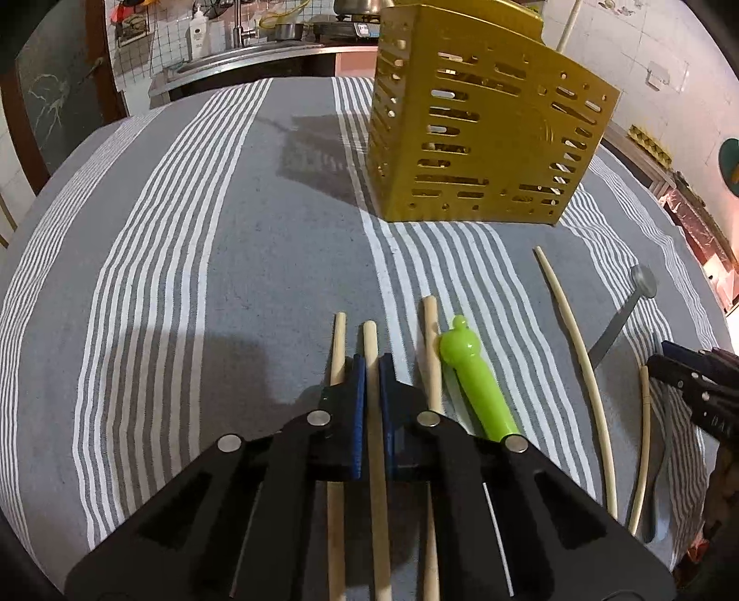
Which has the larger distance to the camera, the grey striped tablecloth at (231,259) or the green-handled utensil at (475,379)? the grey striped tablecloth
depth of the yellow perforated caddy at (480,138) 13.0 centimeters
How far from the camera would you say the outer chopsticks at (339,342) is? 12.3 centimeters
How far away does the long pale curved stick at (582,360) sit from the point where this was shot? 12.4 centimeters
